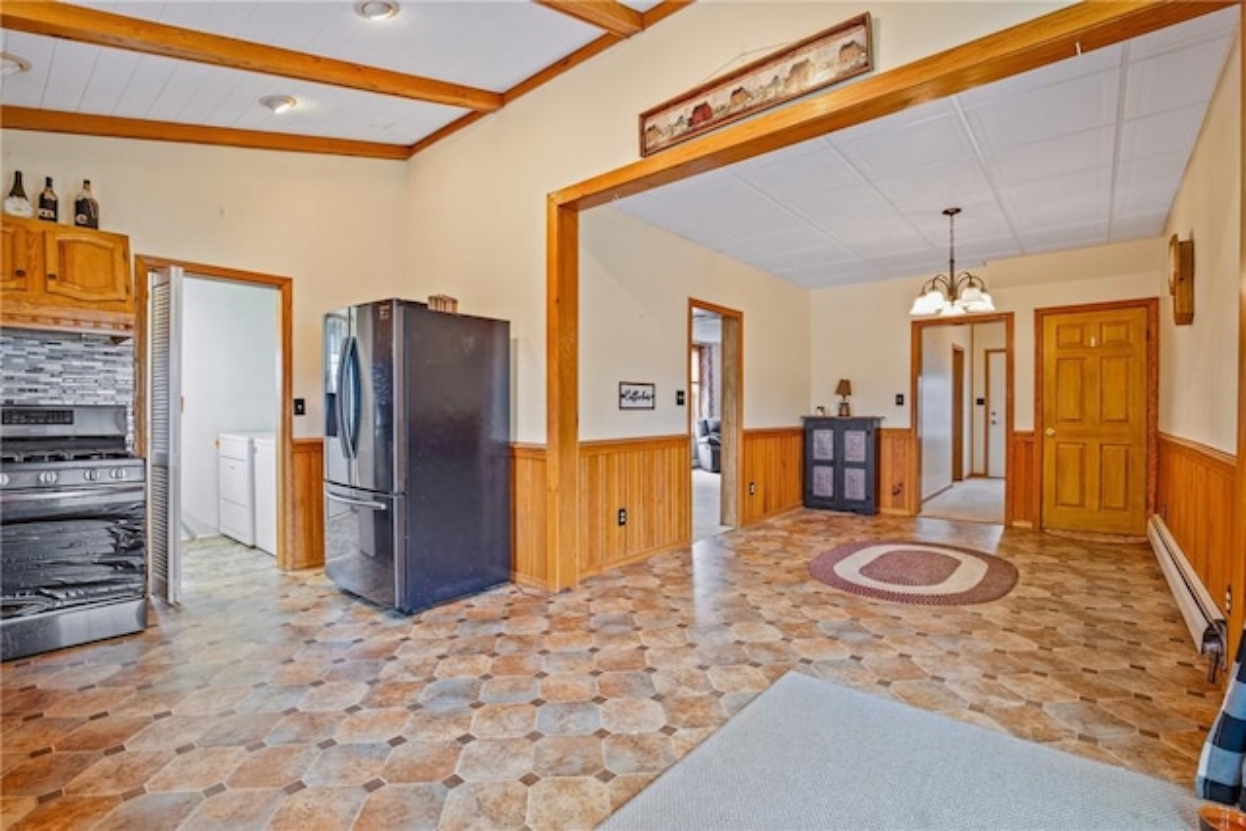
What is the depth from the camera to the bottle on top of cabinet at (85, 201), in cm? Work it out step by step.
Edge pixels: (86, 179), (86, 227)
True size across the line of sight: about 27.1 cm
Size in pixels = 227 - 179 = 48 px
Focal length: about 600 px
Distance = focal length * true size / size in pixels = 600 * 27.1 / 48 = 338.8 cm
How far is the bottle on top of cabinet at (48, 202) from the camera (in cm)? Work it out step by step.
Edge pixels: (48, 176), (48, 221)
True size across the line of sight: about 24.4 cm
Size in pixels = 221 - 176 = 45 px
Distance = focal length * true size / size in pixels = 600 * 24.4 / 45 = 325.3 cm
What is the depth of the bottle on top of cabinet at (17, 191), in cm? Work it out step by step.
Edge pixels: (20, 171), (18, 216)
True size across the line of sight: about 23.9 cm
Size in pixels = sqrt((20 - 18)^2 + (216 - 171)^2) = 45 px
Distance = focal length * true size / size in pixels = 600 * 23.9 / 45 = 318.7 cm
